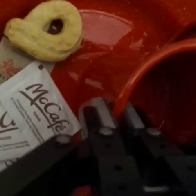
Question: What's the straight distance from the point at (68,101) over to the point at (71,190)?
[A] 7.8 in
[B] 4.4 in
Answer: [B]

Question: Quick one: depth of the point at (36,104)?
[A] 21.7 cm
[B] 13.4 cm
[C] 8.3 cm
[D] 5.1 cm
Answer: [A]

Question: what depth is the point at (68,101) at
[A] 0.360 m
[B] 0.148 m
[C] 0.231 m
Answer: [C]

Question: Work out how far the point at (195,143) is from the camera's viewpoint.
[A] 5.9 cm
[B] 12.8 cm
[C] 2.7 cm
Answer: [B]

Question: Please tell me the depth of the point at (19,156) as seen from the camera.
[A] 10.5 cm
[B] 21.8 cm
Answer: [B]

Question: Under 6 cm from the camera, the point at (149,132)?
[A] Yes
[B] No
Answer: [B]

